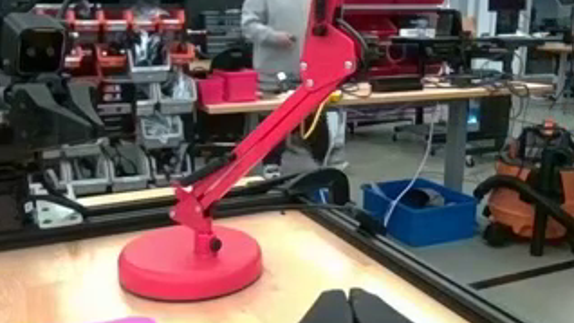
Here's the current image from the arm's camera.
1. At what distance from the camera does point (459, 269) appear? Answer in m. Number only.
2.34
2. I'd like the distance from the camera to point (47, 100). Answer in m. Number only.
0.51
3. Point (85, 275) and point (470, 233): distance? Answer in m. Number only.
2.34
4. Find which of point (470, 233) and point (305, 94) lies farther from the camera.
point (470, 233)
5. Which has the larger depth value, point (165, 51) or point (85, 275)?
point (165, 51)
6. is the camera less than 3.8 m away from point (562, 284)
True or false?
True.
7. How far from point (47, 100) is point (562, 284)? Answer in m. Number only.
2.18
